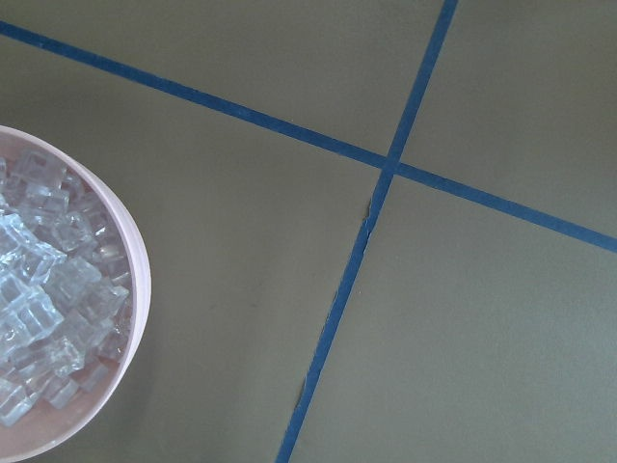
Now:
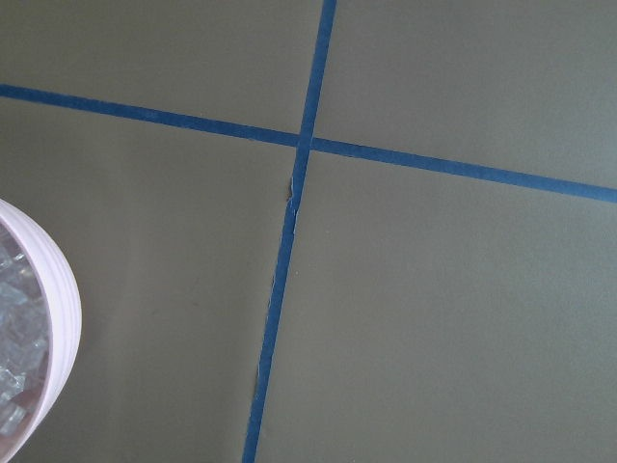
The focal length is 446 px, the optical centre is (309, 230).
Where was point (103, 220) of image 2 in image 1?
[178, 208]
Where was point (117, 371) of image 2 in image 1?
[165, 359]
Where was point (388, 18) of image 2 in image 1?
[494, 59]
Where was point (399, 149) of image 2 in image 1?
[482, 188]
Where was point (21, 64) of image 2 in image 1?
[122, 39]
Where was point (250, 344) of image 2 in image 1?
[301, 355]
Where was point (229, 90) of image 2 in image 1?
[325, 101]
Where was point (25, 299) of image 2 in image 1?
[99, 277]
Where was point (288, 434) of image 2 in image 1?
[323, 449]
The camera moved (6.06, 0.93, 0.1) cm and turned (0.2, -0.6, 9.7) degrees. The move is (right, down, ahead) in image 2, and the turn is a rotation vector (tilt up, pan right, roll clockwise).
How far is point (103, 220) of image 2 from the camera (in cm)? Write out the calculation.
Same point in image 1: (178, 208)
Lens distortion: small
Without the rotation = (178, 208) rotated by (-0.2, 0.6, -9.7) degrees = (181, 232)
Shift in x = 181 - 103 = 78 px
Pixels from centre = 181 - 309 = -128 px
Depth = (focal length * move right - pixels from centre * move ahead) / shift = (446 * 6.06 - (-128) * 0.1) / 78 = (2702.76 - (-12.8)) / 78 = 2715.56 / 78 = 34.8 cm
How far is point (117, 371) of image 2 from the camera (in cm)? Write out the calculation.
Same point in image 1: (165, 359)
Lens distortion: small
Without the rotation = (165, 359) rotated by (-0.2, 0.6, -9.7) degrees = (194, 382)
Shift in x = 194 - 117 = 77 px
Pixels from centre = 194 - 309 = -115 px
Depth = (focal length * move right - pixels from centre * move ahead) / shift = (446 * 6.06 - (-115) * 0.1) / 77 = (2702.76 - (-11.5)) / 77 = 2714.26 / 77 = 35.3 cm
